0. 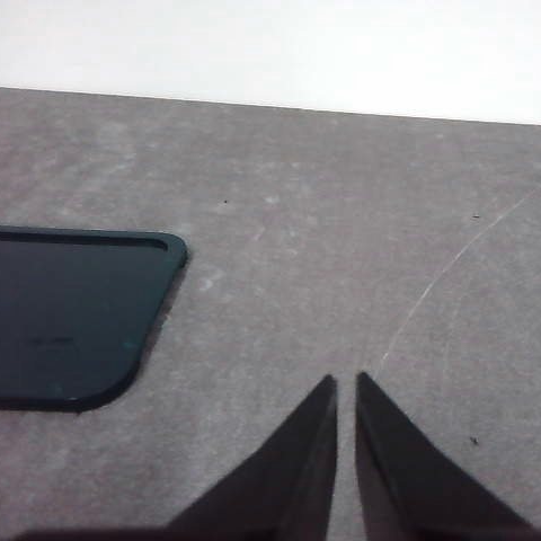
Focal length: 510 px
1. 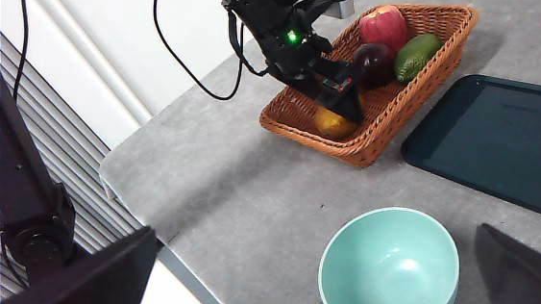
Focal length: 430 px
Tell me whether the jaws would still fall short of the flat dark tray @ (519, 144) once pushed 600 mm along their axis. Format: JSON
{"answer": false}
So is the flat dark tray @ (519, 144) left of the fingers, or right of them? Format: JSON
{"answer": "right"}
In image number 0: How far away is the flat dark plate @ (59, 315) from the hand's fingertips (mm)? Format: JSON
{"answer_mm": 250}
